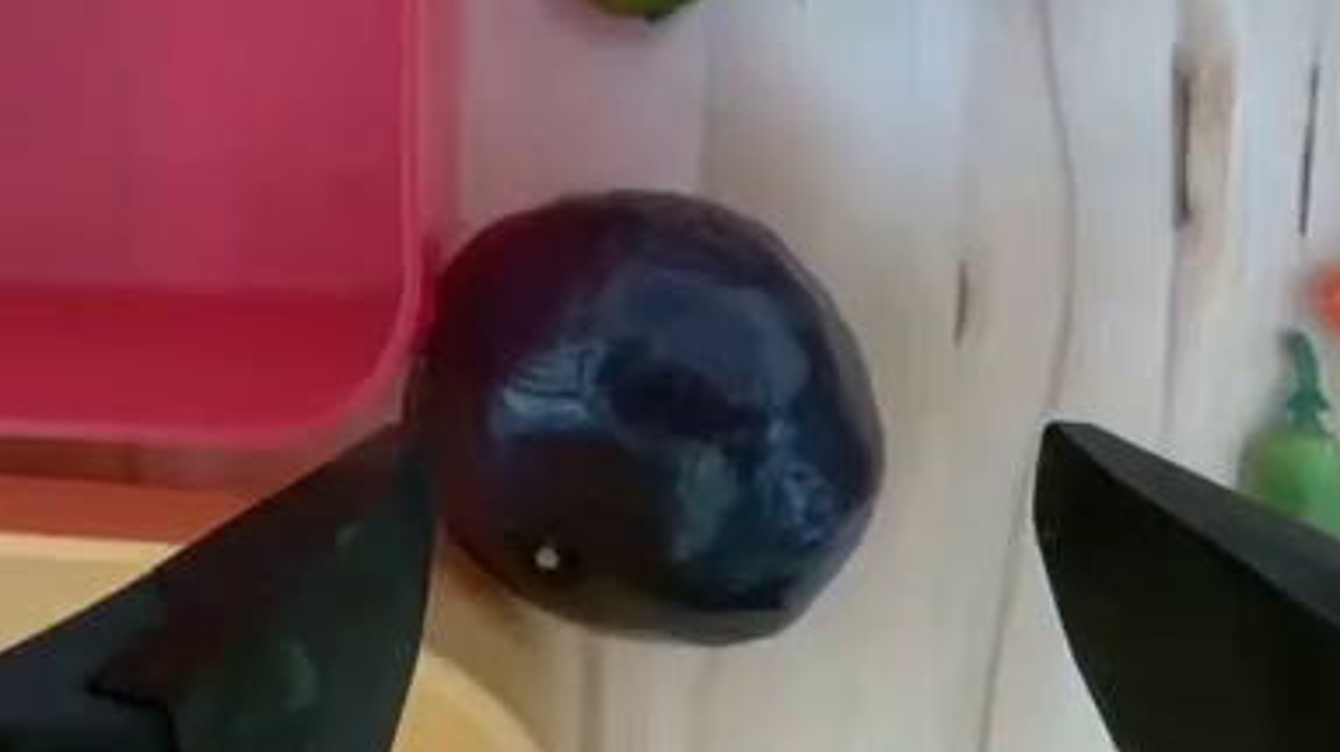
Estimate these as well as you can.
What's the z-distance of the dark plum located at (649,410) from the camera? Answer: around 14.0cm
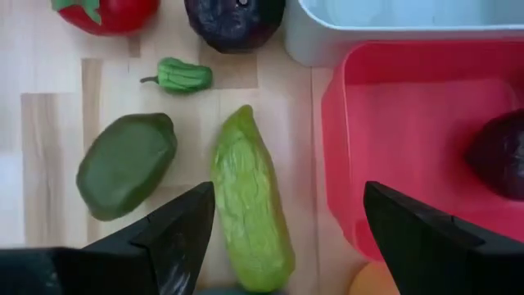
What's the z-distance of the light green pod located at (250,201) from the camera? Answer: around 16.6cm
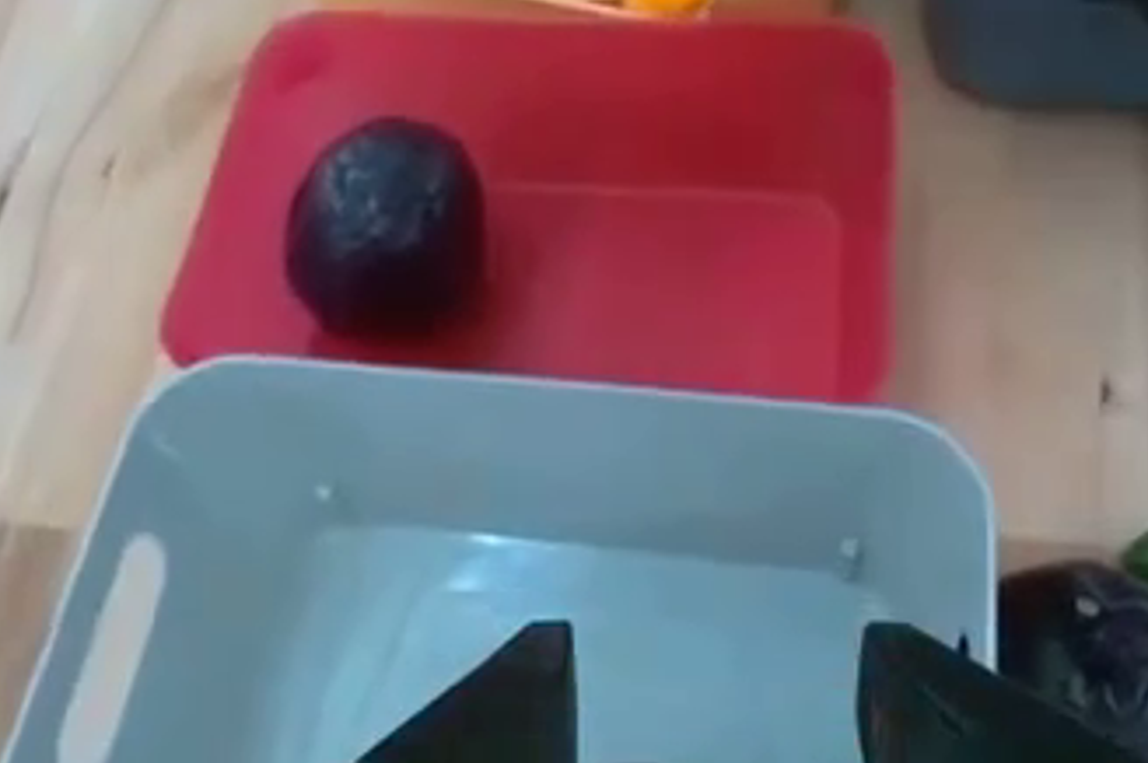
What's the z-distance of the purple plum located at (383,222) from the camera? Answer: around 31.6cm
